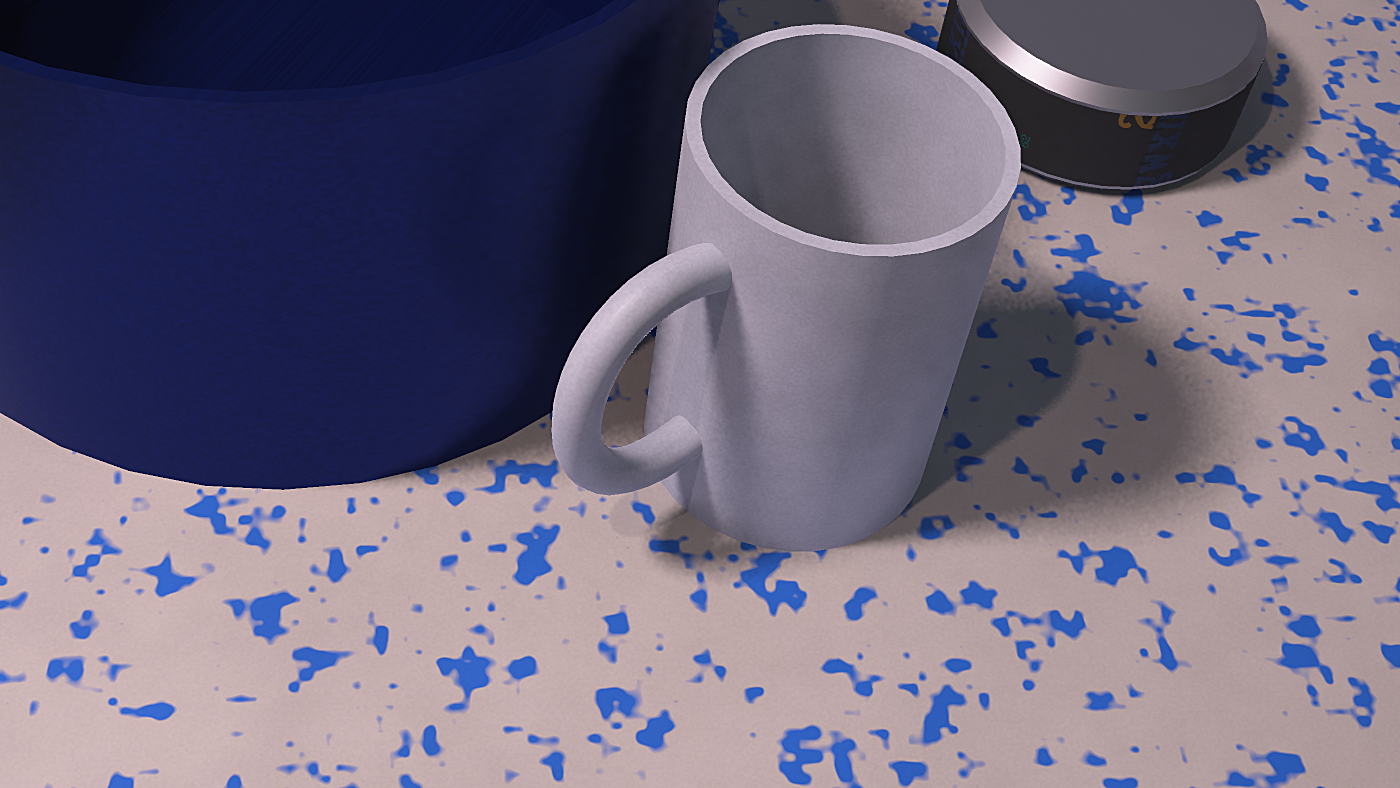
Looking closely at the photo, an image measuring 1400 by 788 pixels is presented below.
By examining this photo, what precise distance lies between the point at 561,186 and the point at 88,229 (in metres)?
0.091

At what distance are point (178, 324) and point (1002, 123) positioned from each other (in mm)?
168

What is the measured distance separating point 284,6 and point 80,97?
19.4cm

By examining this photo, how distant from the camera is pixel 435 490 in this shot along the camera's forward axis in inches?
16.54

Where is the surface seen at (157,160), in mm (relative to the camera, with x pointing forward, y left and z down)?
(337, 97, -42)

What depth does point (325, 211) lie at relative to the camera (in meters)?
0.351

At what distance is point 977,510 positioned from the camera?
17.05 inches

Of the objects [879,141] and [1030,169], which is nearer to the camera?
[879,141]

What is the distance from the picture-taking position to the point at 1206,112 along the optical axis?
48.8 centimetres

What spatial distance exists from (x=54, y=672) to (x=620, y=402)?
13.8cm

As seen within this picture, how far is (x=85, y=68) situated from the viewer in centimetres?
48.9

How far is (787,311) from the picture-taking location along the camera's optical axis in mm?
363

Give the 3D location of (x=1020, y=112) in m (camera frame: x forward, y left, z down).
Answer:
(0.493, -0.084, -0.073)

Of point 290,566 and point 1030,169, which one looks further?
point 1030,169

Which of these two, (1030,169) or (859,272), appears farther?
(1030,169)

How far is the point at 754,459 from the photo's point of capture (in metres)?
0.398

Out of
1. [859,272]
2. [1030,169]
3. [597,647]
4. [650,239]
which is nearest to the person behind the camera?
[859,272]

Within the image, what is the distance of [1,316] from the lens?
0.388 m

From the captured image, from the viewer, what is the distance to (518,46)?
1.684 ft

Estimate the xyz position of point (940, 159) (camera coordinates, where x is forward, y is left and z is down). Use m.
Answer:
(0.400, -0.051, -0.050)

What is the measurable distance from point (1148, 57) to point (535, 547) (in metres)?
0.209

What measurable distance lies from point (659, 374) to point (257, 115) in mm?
116

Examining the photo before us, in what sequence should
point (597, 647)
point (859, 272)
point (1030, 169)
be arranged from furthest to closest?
1. point (1030, 169)
2. point (597, 647)
3. point (859, 272)
